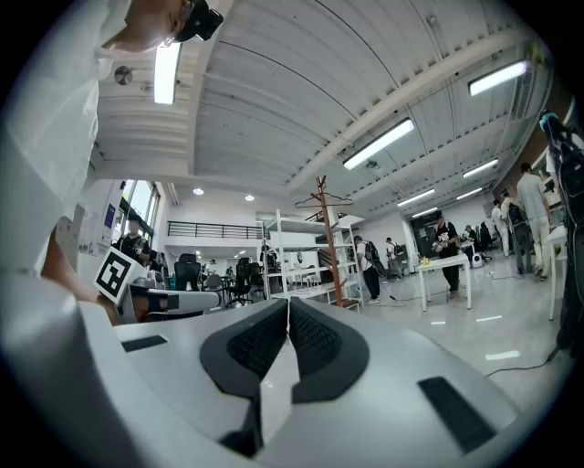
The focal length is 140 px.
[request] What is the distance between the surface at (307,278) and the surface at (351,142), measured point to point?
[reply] around 4.72 m
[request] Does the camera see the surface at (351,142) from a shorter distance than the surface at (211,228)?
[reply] yes
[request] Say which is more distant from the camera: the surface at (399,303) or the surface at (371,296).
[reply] the surface at (371,296)
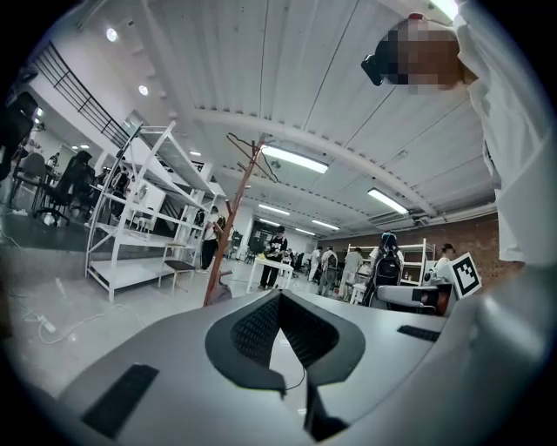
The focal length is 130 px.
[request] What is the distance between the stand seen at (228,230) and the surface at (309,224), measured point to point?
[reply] around 4.91 m
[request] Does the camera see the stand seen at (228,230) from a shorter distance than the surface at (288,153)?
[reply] yes
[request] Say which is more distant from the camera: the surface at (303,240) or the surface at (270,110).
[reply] the surface at (303,240)
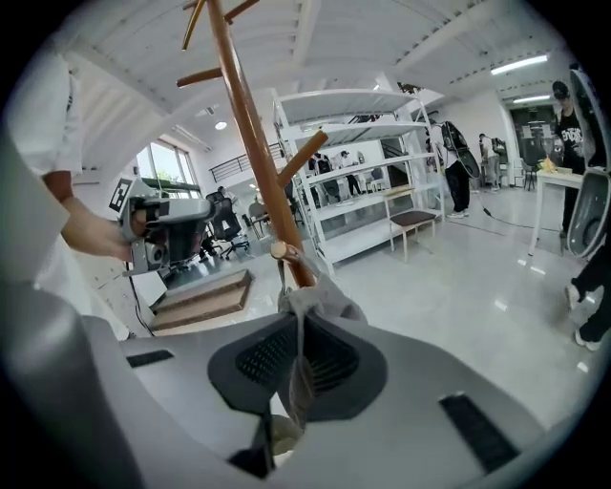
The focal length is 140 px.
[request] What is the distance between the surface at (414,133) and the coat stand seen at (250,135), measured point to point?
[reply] around 2.86 m
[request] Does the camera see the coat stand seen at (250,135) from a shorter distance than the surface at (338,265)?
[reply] yes
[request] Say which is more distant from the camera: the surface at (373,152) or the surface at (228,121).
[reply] the surface at (228,121)
